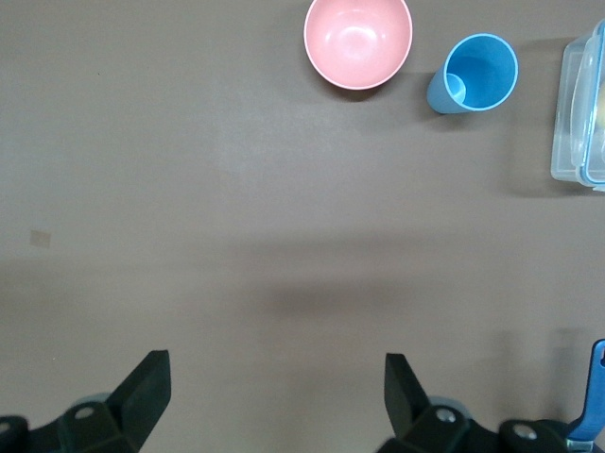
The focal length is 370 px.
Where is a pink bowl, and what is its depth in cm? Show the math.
Position in the image: (357, 40)
Opposite edges: (304, 45), (410, 45)
Size in the image = 410 - 304 = 106 px
Physical size ≈ 13.4 cm
Distance = focal length × physical size / size in the image = 370 × 13.4 / 106 = 46.8 cm
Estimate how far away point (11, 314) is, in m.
0.568
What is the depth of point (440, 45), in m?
0.503
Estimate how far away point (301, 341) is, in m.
0.565
